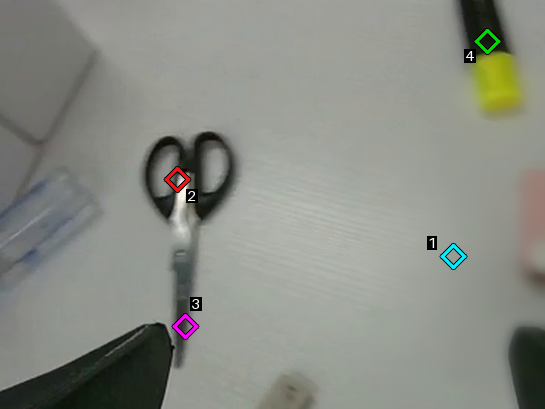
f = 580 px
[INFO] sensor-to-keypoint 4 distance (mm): 366
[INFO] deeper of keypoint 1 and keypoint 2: keypoint 2
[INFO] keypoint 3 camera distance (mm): 364
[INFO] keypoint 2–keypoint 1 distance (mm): 191
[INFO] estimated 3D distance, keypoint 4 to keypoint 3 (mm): 263
